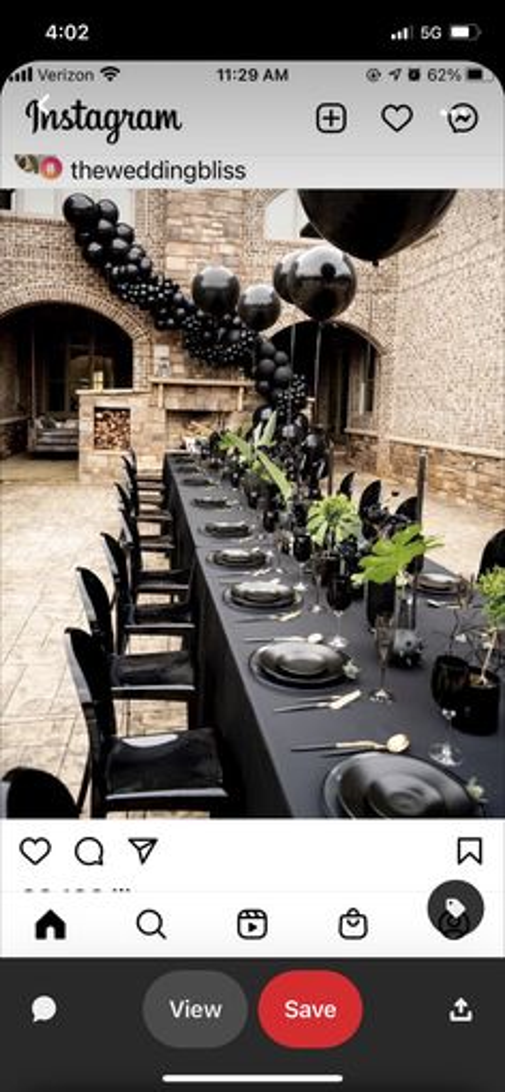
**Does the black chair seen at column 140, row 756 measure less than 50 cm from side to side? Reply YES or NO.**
YES

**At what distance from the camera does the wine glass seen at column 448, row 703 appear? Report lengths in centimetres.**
187.2 cm

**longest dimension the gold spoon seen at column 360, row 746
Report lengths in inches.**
8.6 in

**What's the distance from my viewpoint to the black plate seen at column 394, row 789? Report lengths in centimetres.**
151.7 cm

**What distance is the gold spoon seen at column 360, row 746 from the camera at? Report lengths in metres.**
1.781 m

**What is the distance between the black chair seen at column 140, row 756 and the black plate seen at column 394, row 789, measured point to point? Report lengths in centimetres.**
104.0 cm

